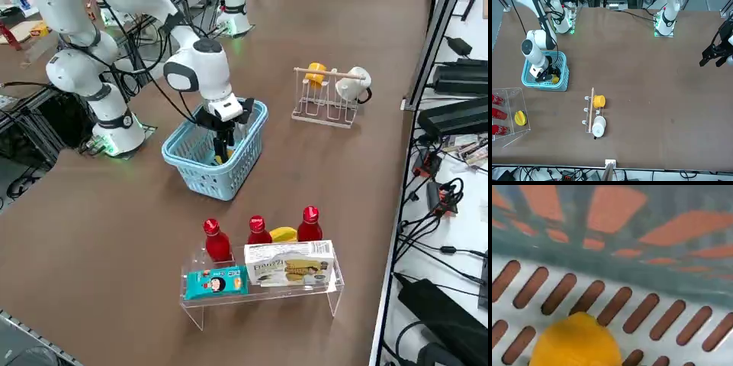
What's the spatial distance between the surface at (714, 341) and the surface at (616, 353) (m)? 0.094 m
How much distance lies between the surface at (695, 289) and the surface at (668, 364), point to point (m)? 0.064 m
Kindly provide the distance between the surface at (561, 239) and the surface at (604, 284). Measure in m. 0.062 m
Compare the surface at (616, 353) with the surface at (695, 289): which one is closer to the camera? the surface at (616, 353)
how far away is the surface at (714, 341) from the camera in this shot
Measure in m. 0.214 m
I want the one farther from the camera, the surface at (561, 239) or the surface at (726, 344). the surface at (726, 344)
